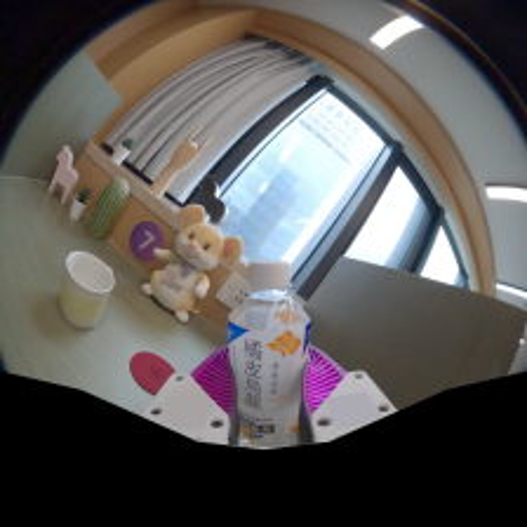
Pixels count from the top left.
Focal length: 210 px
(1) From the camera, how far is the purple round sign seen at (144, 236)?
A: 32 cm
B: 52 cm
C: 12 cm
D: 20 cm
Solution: B
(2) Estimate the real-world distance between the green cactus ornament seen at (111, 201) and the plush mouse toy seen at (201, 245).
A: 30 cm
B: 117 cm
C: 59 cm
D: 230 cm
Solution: A
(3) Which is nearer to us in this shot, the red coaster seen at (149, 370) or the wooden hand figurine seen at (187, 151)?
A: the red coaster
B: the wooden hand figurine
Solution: A
